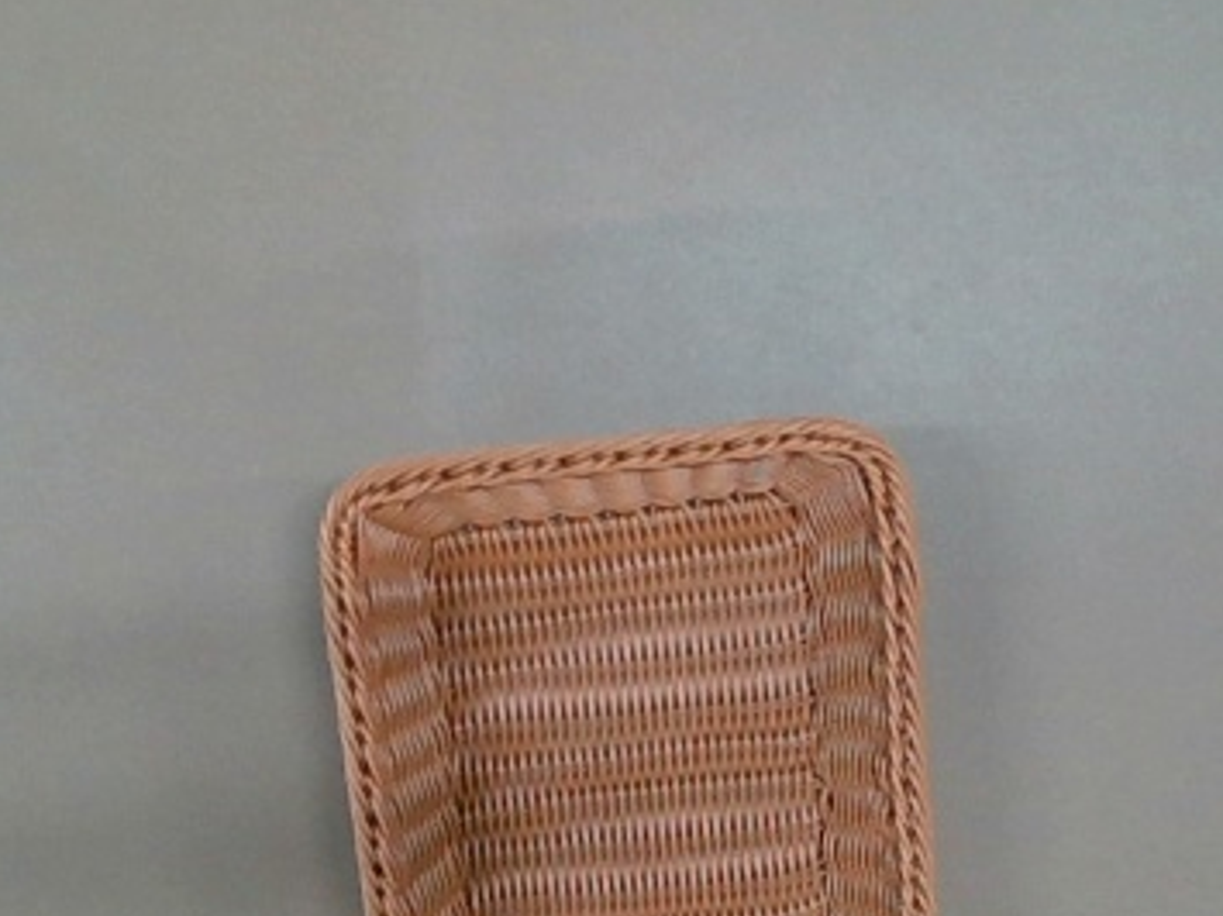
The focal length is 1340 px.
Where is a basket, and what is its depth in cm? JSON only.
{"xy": [625, 659], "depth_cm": 61.8}
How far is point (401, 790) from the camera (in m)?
0.589
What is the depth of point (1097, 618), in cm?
62.0
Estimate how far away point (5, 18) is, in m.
0.573
